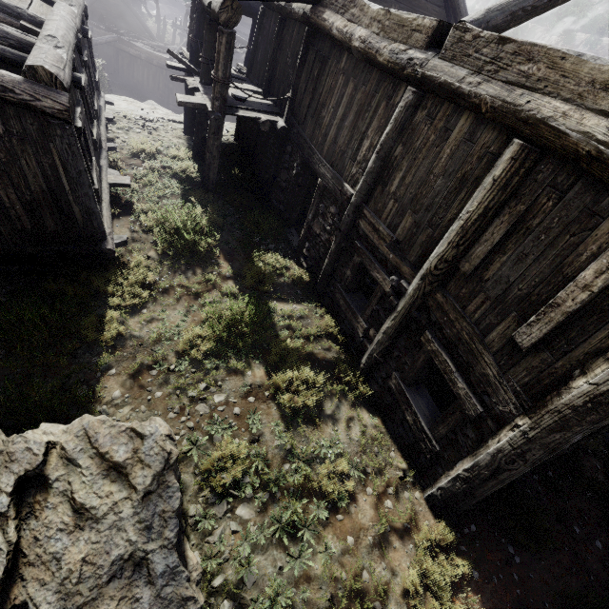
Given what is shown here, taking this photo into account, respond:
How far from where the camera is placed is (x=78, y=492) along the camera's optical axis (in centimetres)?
310

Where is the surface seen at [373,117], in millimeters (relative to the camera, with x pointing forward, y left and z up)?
(6000, -1359, 3684)

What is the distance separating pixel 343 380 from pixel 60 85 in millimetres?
6815

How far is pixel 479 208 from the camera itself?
4070 millimetres

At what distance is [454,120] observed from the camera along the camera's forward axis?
4477 millimetres

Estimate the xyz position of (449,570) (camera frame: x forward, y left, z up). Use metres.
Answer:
(4.49, -2.14, -3.92)

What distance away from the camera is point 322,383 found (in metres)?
6.00

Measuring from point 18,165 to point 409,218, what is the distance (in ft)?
21.5

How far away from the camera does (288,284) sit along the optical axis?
8.04 meters

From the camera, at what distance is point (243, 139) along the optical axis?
13148 mm

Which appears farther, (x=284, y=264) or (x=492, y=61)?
(x=284, y=264)

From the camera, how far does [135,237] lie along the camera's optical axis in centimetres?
770

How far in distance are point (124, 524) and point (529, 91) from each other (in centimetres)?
653

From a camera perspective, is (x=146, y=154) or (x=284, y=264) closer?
(x=284, y=264)

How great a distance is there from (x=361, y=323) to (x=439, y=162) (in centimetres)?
322

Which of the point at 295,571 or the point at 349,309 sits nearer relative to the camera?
the point at 295,571

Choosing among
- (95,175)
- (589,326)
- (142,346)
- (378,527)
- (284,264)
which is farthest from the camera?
(284,264)

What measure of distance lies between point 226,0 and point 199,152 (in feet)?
16.4

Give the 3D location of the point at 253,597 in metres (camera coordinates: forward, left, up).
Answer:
(3.77, 0.63, -3.62)

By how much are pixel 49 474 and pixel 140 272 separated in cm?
435

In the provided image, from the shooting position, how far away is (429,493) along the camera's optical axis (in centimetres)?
505

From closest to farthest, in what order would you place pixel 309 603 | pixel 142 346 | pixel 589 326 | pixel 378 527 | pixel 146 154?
pixel 589 326 < pixel 309 603 < pixel 378 527 < pixel 142 346 < pixel 146 154

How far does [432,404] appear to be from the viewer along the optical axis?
5441 millimetres
